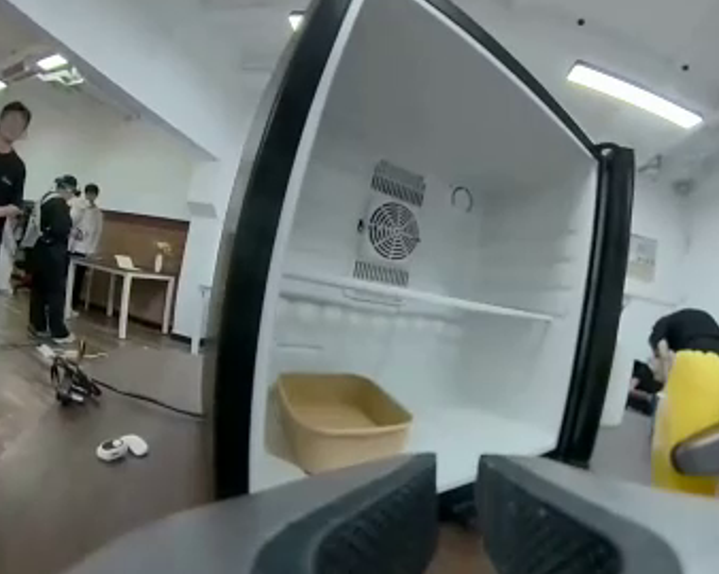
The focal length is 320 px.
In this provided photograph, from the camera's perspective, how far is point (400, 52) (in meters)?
0.273

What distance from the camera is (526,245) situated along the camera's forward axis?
44.9 centimetres

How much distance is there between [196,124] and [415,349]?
11.943ft

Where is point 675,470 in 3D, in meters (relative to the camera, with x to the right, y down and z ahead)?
(0.190, 0.120, 0.120)

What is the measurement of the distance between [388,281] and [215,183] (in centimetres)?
376.7

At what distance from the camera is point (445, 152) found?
451 millimetres

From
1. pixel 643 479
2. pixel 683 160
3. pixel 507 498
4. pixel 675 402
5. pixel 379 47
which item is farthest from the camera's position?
pixel 683 160

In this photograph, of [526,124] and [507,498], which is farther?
[526,124]

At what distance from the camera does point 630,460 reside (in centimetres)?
37.9

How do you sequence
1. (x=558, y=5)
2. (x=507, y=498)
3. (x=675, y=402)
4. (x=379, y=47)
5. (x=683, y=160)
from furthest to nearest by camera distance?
(x=683, y=160) > (x=558, y=5) > (x=379, y=47) > (x=675, y=402) > (x=507, y=498)

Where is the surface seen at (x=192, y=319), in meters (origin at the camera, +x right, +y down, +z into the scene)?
(-1.883, 0.354, 3.603)

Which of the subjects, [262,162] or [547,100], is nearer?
[262,162]

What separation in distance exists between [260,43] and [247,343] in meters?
4.017

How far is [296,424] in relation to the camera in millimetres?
272

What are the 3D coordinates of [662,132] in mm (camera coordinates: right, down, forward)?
(3297, -1864, 2387)

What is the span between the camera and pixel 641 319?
2919mm

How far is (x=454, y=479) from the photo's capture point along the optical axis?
277 millimetres

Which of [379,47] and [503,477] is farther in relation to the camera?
[379,47]

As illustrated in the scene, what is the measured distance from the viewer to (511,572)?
0.067 m

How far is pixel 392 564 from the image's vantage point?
81mm

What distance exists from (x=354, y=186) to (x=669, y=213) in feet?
15.534

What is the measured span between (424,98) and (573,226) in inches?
10.49

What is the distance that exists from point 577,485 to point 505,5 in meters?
3.297
